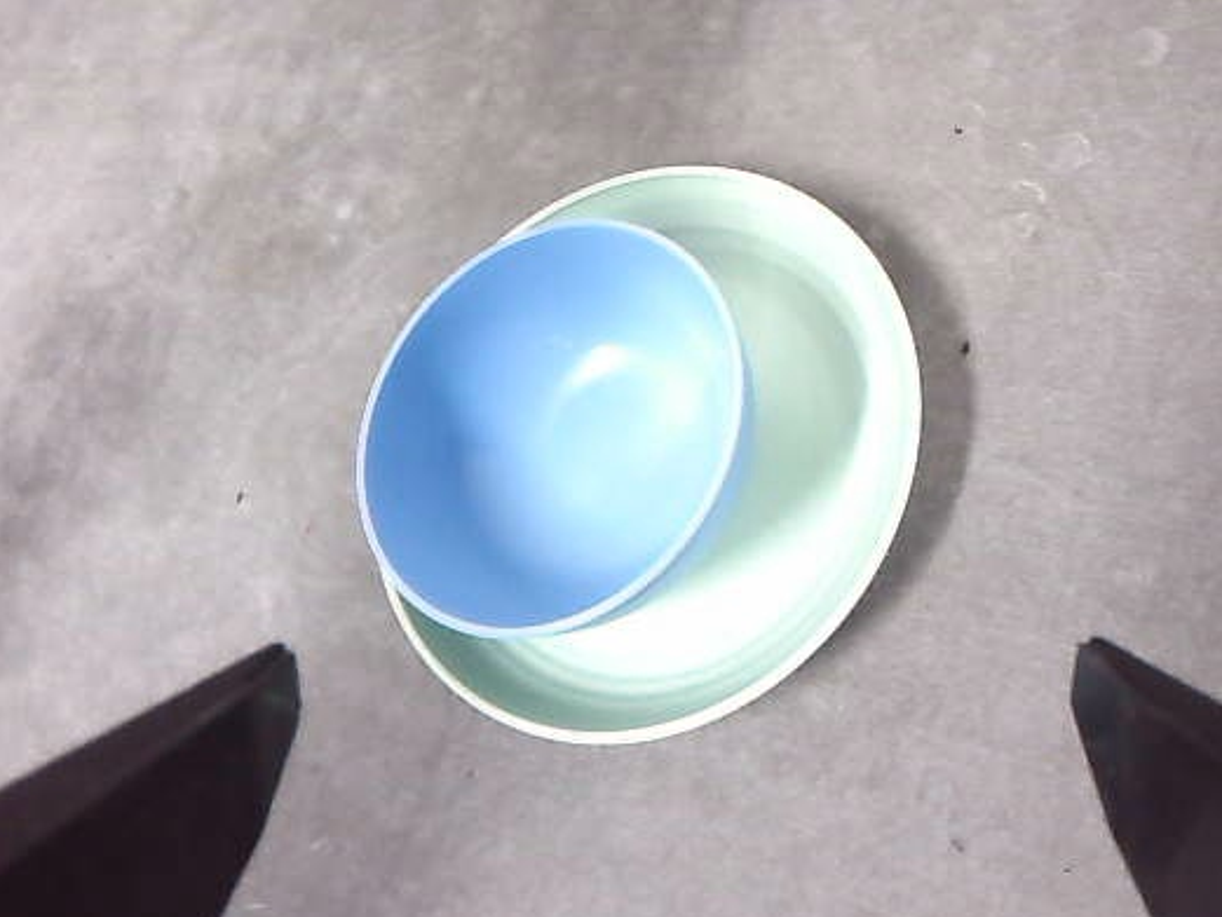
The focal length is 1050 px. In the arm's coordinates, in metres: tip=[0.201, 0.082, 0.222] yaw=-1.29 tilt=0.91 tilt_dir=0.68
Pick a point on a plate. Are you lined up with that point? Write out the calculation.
Plate: pixel (819, 428)
Where the gripper would land if lowered straight down: (1015, 825)
Error right in the picture ~ -0.047 m
Error up in the picture ~ 0.124 m
Picture right, in the arm's axes = (cos(yaw), sin(yaw)) = (cos(-1.29), sin(-1.29)) = (0.277, -0.961)
Picture up, in the arm's axes = (-sin(yaw), cos(yaw)) = (0.961, 0.277)
Move = error right * picture right + error up * picture up = -0.047 * (0.277, -0.961) + 0.124 * (0.961, 0.277) = (0.106, 0.080) m
New position = tip + move = (0.201, 0.082) + (0.106, 0.080) = (0.307, 0.162) m
Distance to move = sqrt(0.106**2 + 0.080**2) = 0.133 m
Lined up (within 0.02 m)? 0.133 >= 0.02, so no
